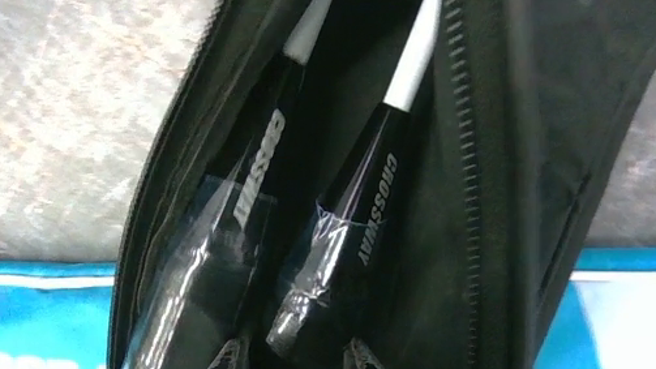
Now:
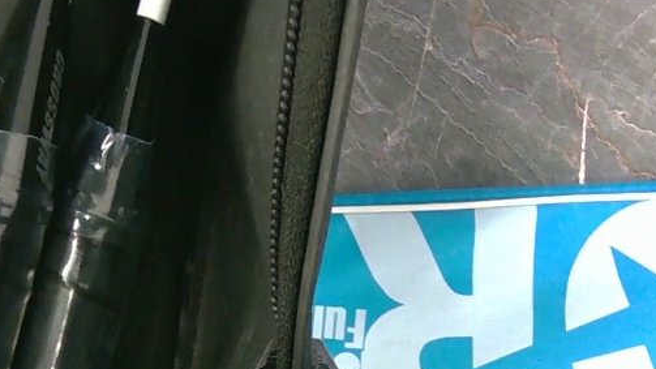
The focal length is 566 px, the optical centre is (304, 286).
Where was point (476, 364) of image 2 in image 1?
out of view
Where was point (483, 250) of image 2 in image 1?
out of view
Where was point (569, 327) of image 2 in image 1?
out of view
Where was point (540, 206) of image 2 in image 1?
out of view
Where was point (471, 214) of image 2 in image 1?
out of view
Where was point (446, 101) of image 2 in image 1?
out of view
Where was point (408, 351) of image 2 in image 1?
out of view
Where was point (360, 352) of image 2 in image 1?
out of view
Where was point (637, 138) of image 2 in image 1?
out of view
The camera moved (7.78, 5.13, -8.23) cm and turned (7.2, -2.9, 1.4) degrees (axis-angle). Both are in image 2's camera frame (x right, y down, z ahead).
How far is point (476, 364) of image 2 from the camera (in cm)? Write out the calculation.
Match in image 1: out of view, so can't triangulate
Depth by eye ≈ 26.2 cm
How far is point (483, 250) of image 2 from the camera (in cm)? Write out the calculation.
Match in image 1: out of view, so can't triangulate
Depth by eye ≈ 25.5 cm
